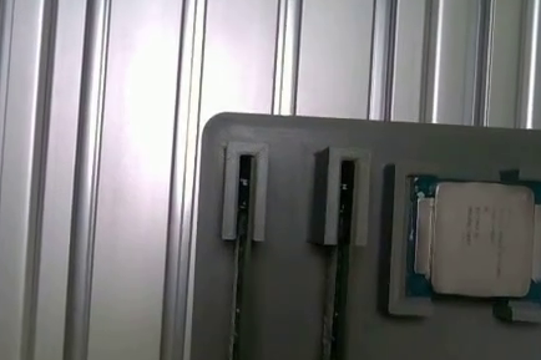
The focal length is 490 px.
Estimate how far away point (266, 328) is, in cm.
19.3
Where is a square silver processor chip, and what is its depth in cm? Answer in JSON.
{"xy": [485, 226], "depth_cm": 18.1}
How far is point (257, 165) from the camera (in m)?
0.172
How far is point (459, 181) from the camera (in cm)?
18.3
